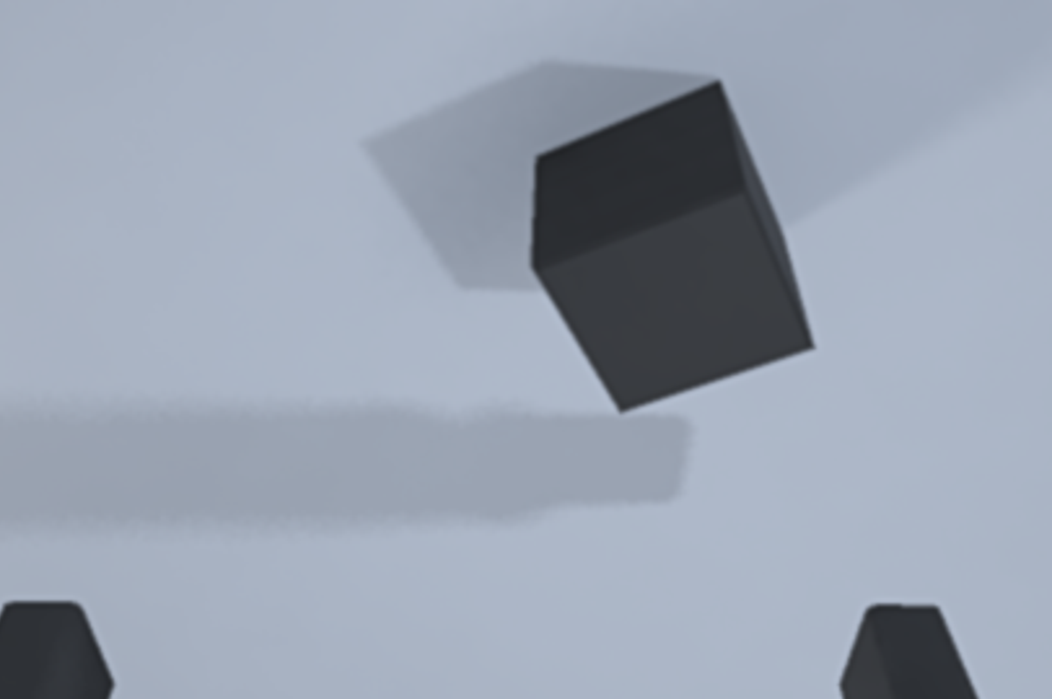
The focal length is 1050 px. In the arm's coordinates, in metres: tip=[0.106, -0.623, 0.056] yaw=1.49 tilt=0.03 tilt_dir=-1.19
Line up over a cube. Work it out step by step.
Cube: at (667, 252)
Going straight down, the gripper lands at: (495, 446)
Error right in the image ≈ 0.019 m
Error up in the image ≈ 0.054 m
Image right, in the arm's axes = (cos(yaw), sin(yaw)) = (cos(1.49), sin(1.49)) = (0.081, 0.997)
Image up, in the arm's axes = (-sin(yaw), cos(yaw)) = (-0.997, 0.081)
Move = error right · image right + error up · image up = 0.019 · (0.081, 0.997) + 0.054 · (-0.997, 0.081) = (-0.052, 0.023) m
Goal = tip + move = (0.106, -0.623) + (-0.052, 0.023) = (0.054, -0.600) m
Distance to move = √((-0.052)² + 0.023²) = 0.057 m
Lined up before the move (within 0.02 m)? 0.057 ≥ 0.02, so no
